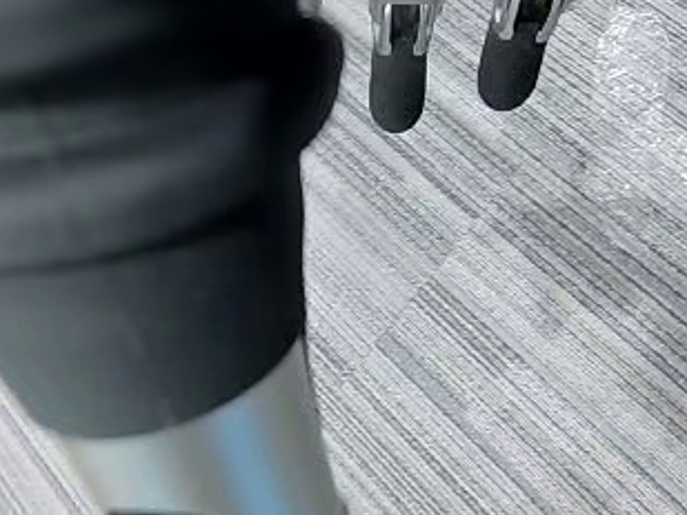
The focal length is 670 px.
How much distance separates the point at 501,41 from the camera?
5.76 inches

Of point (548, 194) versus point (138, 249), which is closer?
point (138, 249)

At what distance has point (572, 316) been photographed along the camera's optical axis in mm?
564

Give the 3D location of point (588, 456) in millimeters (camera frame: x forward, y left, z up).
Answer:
(565, -203, -165)

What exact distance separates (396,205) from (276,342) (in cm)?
58.2

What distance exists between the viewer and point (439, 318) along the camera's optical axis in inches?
24.28

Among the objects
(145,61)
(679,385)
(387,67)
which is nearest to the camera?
(145,61)

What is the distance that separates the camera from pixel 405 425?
0.631 m

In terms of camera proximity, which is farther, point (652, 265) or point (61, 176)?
point (652, 265)

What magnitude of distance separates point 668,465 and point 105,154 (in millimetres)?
592

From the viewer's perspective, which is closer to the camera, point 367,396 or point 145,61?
point 145,61

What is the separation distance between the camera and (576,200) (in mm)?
563

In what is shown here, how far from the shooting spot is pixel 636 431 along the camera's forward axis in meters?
0.549

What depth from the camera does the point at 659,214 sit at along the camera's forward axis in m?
0.534

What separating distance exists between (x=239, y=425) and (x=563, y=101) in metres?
0.564

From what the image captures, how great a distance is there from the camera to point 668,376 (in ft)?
1.759

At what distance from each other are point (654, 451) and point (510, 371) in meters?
0.127

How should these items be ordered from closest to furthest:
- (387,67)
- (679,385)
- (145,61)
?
(145,61)
(387,67)
(679,385)

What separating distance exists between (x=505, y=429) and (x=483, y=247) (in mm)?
160

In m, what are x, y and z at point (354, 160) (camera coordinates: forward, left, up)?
(0.660, -0.010, 0.096)

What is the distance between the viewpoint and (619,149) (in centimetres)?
54.7

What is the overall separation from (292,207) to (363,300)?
0.592 m

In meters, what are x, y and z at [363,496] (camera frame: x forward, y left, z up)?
(0.666, -0.019, -0.233)
